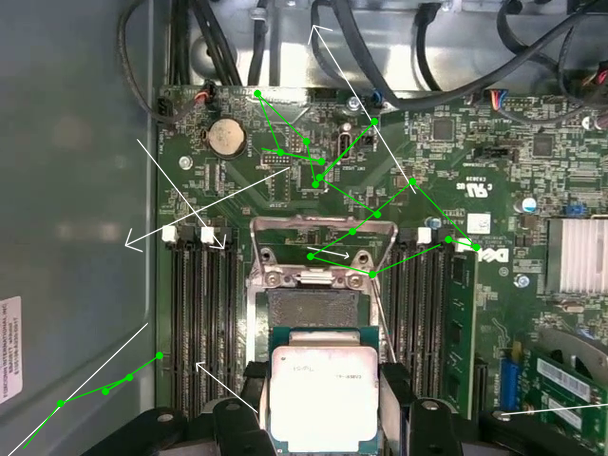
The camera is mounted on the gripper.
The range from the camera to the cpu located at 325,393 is 5.7in.
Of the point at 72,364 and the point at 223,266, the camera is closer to the point at 72,364.
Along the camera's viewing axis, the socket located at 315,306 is 8.5in out.
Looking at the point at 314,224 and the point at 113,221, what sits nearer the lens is the point at 113,221.
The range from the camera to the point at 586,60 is 8.7in.
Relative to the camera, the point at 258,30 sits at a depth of 8.9in.
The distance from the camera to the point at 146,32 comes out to 7.8in.
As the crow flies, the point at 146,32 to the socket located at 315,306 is 6.9in.
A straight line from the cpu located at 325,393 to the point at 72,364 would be 3.8in long.
